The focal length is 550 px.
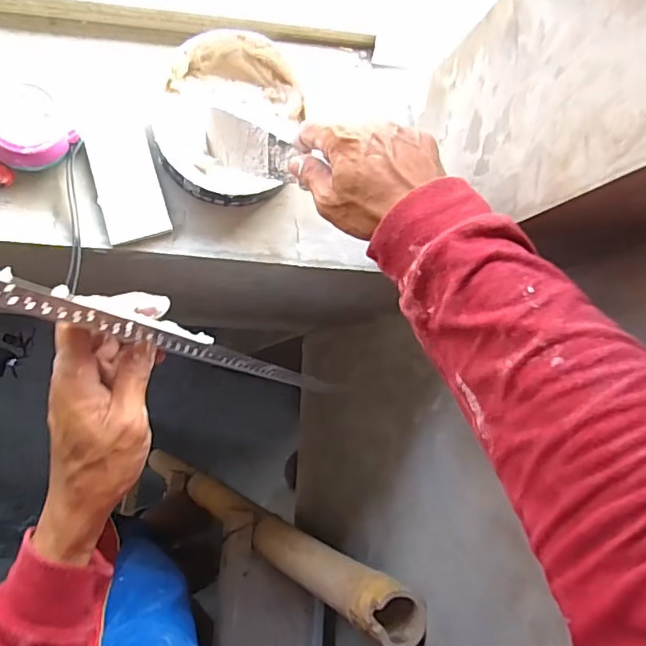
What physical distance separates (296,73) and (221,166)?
1.360 feet

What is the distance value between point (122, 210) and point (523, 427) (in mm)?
351

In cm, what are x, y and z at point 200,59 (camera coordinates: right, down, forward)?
(-12.0, -24.9, 49.6)

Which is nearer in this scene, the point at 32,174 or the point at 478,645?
the point at 32,174

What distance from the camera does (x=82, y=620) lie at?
1.042 feet

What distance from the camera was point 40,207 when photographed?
451mm

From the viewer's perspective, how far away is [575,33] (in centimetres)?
35.2

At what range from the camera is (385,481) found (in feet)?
2.583

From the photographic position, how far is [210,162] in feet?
1.549

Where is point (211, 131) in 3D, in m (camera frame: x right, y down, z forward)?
(-0.101, -0.167, 0.461)

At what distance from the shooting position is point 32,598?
0.288 metres

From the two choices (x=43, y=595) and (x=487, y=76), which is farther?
(x=487, y=76)

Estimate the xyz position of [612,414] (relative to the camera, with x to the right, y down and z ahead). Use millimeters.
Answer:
(129, 42, 294)

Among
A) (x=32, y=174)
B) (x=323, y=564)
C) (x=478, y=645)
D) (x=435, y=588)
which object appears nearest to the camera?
(x=32, y=174)

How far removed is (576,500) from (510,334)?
0.087 meters

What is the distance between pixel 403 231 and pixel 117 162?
0.878 feet

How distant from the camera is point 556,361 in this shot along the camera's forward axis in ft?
1.020

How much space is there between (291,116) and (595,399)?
36.0 cm

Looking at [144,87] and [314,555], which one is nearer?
[144,87]

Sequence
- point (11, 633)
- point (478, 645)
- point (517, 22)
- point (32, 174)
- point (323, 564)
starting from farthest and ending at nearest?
point (323, 564)
point (478, 645)
point (32, 174)
point (517, 22)
point (11, 633)

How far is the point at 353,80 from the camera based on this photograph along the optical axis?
0.815 meters

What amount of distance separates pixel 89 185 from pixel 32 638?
0.352 metres

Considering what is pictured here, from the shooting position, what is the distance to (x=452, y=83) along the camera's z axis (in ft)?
1.604
